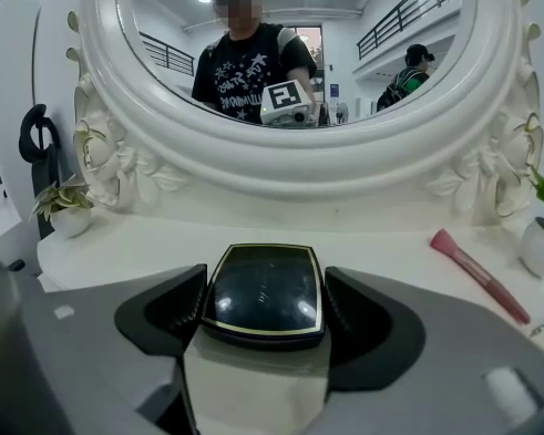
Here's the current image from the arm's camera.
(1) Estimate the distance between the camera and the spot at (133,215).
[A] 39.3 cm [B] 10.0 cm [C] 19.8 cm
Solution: C
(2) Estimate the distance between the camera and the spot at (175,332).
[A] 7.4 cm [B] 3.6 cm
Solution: A
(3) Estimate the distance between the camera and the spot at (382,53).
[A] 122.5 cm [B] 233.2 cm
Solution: B
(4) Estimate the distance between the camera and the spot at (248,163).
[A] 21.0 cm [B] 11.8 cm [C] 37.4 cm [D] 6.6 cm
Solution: B
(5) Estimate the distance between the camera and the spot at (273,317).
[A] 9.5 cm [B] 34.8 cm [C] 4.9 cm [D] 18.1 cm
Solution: A
